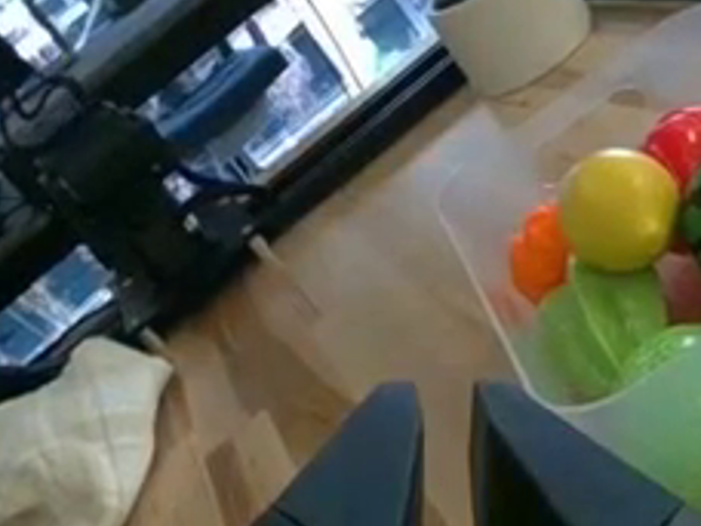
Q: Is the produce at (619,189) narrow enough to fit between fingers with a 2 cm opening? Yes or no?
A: no
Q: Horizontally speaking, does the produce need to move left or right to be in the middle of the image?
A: left
